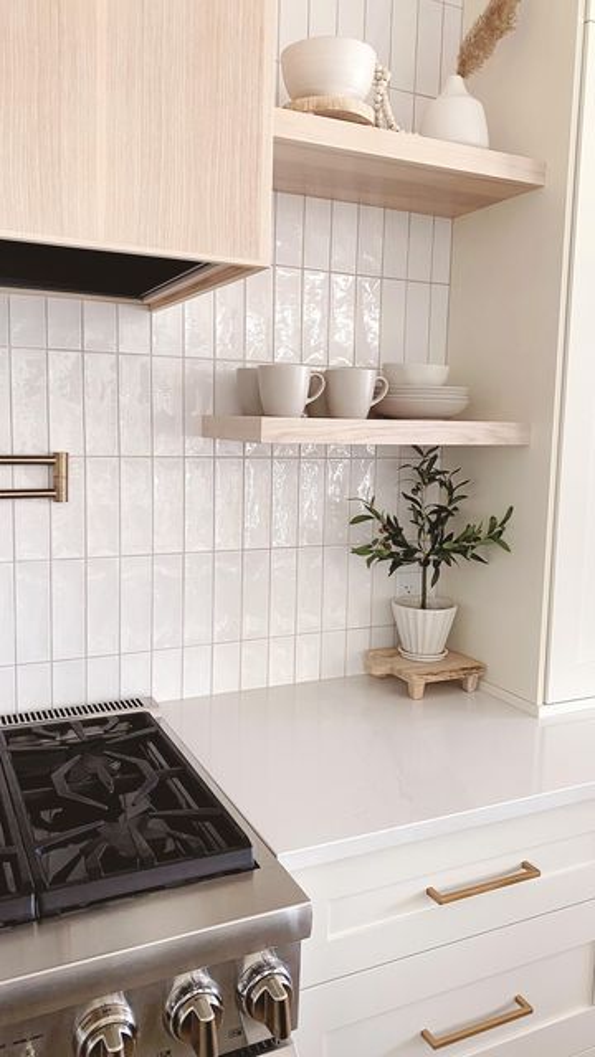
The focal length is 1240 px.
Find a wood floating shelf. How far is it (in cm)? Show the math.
Position in the image: (361, 431)
Edge pixels: (202, 428), (529, 431)
Size in the image = sqrt((529 - 202)^2 + (431 - 428)^2) = 327 px
Physical size: about 57.3 cm
Depth = focal length * physical size / size in the image = 1240 * 57.3 / 327 = 217.3 cm
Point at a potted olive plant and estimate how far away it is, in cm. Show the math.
Position in the image: (427, 550)
Edge pixels: (417, 659), (437, 448)
Size in the image = sqrt((437 - 417)^2 + (659 - 448)^2) = 212 px
Physical size: about 42.3 cm
Depth = focal length * physical size / size in the image = 1240 * 42.3 / 212 = 247.4 cm
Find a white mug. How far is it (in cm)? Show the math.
Position in the image: (288, 388)
Edge pixels: (260, 392), (324, 383)
Size in the image = sqrt((324 - 260)^2 + (392 - 383)^2) = 65 px
Physical size: about 11.1 cm
Depth = focal length * physical size / size in the image = 1240 * 11.1 / 65 = 211.8 cm
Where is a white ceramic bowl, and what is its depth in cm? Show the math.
Position in the image: (328, 66)
Edge pixels: (281, 68), (374, 66)
Size in the image = sqrt((374 - 281)^2 + (68 - 66)^2) = 93 px
Physical size: about 15.7 cm
Depth = focal length * physical size / size in the image = 1240 * 15.7 / 93 = 209.3 cm
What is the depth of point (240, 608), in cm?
241.6
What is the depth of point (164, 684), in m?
2.361
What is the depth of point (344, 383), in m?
2.182
